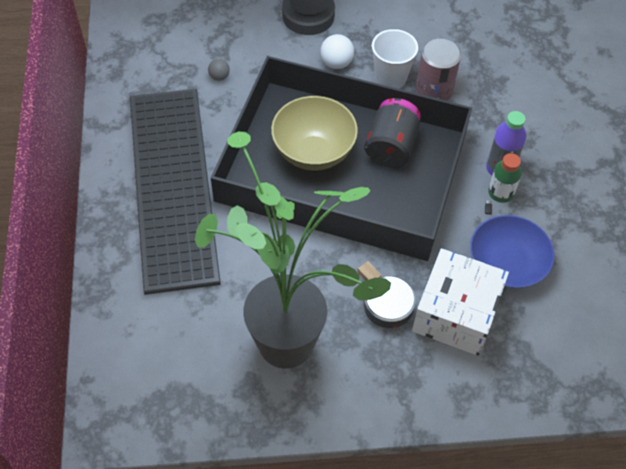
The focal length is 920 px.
Question: Q: distance between the spot at pixel column 163, row 246 and the can at column 438, row 69 (m)?
Answer: Close to 0.60 m.

Question: Can you tell me which is farther away, the can at column 438, row 69 or the spot at pixel column 280, row 341?
Answer: I'd go with the can at column 438, row 69.

Question: Give me the depth of the ball at column 218, row 69. [m]
Answer: About 1.78 m.

Question: does the cup at column 395, row 51 exceed 1 m in distance from the camera
Answer: yep

Question: Give me the range from the camera to the spot at pixel column 257, row 241. [m]
Answer: I'd say 1.17 m.

Question: Camera distance of the spot at pixel column 270, row 76 (m)?
Answer: That's 1.80 m.

Question: Report the point-to-point distance between the cup at column 395, row 51 and the spot at pixel column 41, row 313. [m]
Answer: I'd say 0.83 m.

